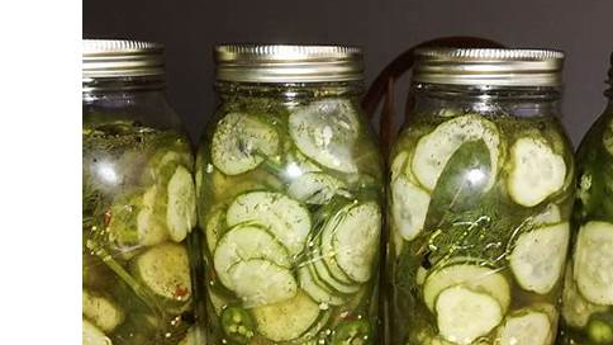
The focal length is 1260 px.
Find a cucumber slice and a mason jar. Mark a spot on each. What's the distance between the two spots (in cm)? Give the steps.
Cucumber slice: pixel (450, 143), depth ≈ 76.7 cm
Mason jar: pixel (136, 232), depth ≈ 78.2 cm
Offset across the image ≈ 20.1 cm
Depth offset = 78.2 - 76.7 = 1.5 cm
Total distance = √(offset across the image² + depth offset²) = √(20.1² + 1.5²) = 20.2 cm
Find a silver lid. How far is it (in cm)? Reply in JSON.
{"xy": [489, 66], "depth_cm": 74.7}
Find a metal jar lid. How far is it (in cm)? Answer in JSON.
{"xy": [288, 64], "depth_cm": 75.2}
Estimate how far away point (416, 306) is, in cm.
81.2
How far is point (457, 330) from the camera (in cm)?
79.6
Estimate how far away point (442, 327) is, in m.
0.800
